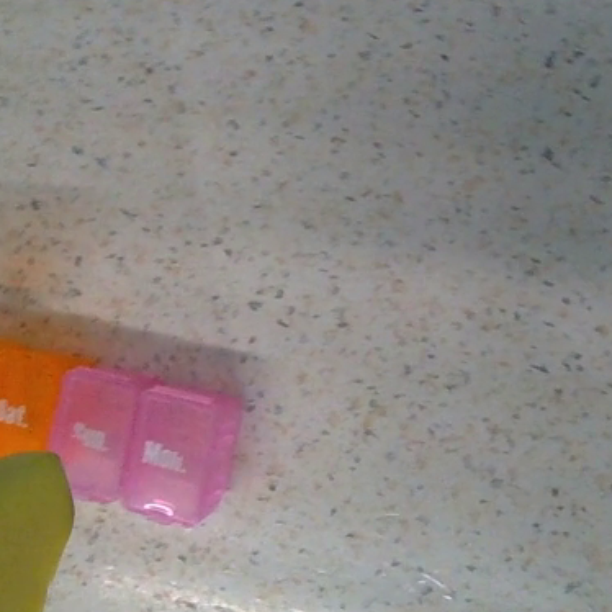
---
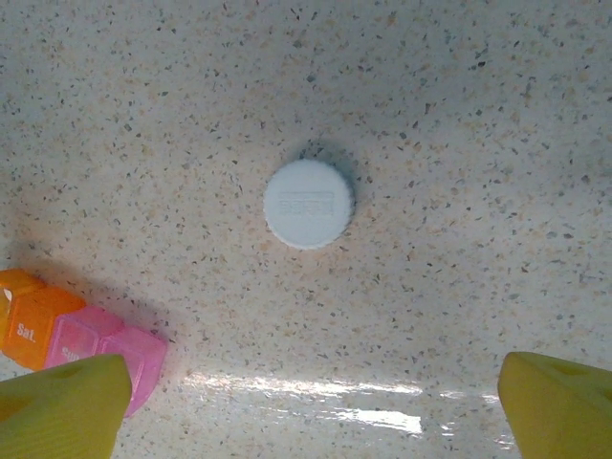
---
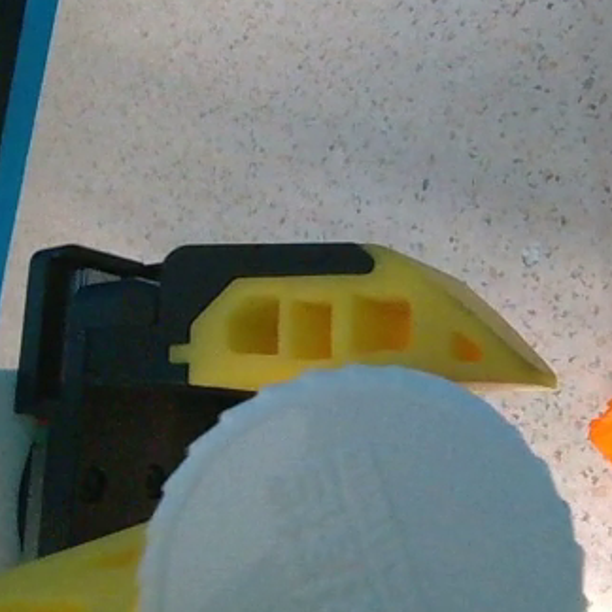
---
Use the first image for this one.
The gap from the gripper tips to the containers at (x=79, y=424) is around fifteen centimetres.
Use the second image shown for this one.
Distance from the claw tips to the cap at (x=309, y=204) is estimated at ten centimetres.
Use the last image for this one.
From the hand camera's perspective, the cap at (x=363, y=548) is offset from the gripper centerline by two centimetres up.
